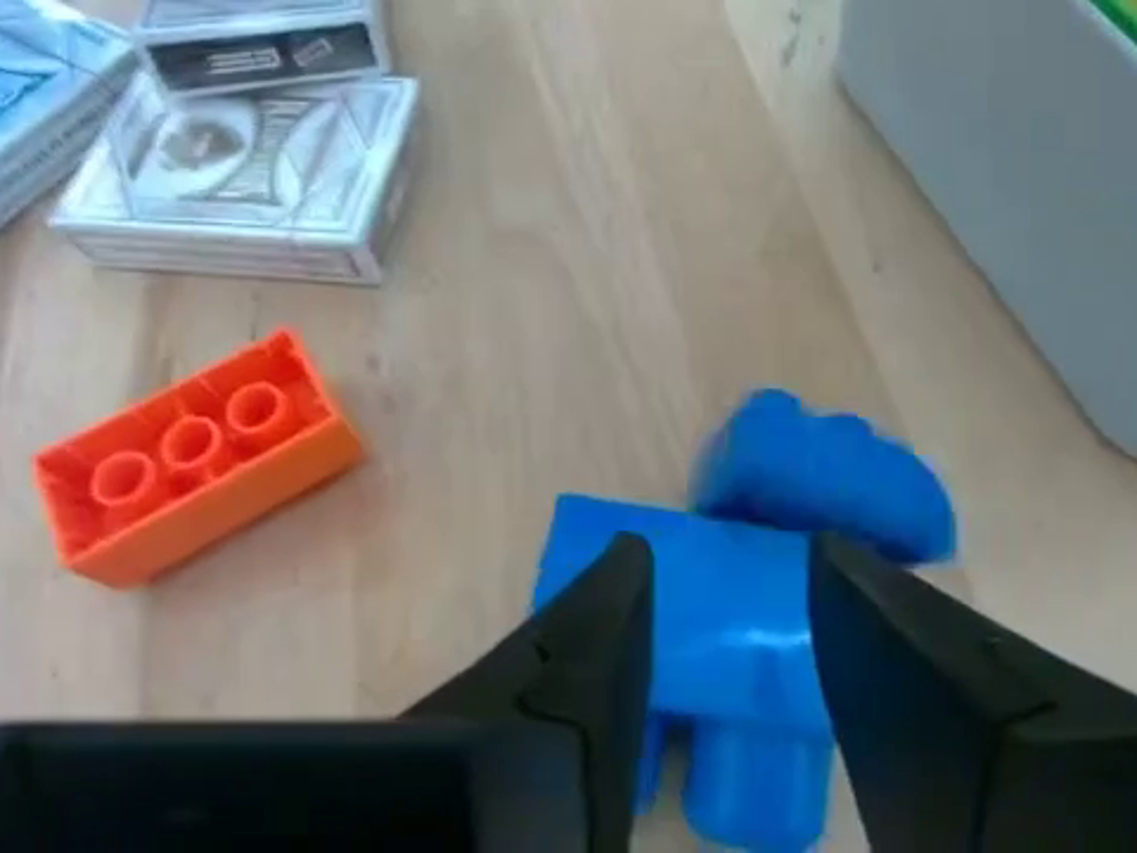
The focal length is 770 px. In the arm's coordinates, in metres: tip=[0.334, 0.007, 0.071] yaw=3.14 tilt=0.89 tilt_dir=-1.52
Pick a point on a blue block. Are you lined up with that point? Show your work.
Blue block: pixel (709, 591)
Spot straight below the gripper: (724, 634)
Gap right in the picture ≈ -0.003 m
Gap up in the picture ≈ 0.008 m
Picture right, in the arm's axes = (cos(yaw), sin(yaw)) = (cos(3.14), sin(3.14)) = (-1.000, 0.002)
Picture up, in the arm's axes = (-sin(yaw), cos(yaw)) = (-0.002, -1.000)
Move = gap right × picture right + gap up × picture up = -0.003 × (-1.000, 0.002) + 0.008 × (-0.002, -1.000) = (0.003, -0.008) m
Target = tip + move = (0.334, 0.007) + (0.003, -0.008) = (0.337, -0.001) m
Length of the move = √(0.003² + (-0.008)²) = 0.009 m
Lined up (within 0.02 m)? 0.009 < 0.02, so yes
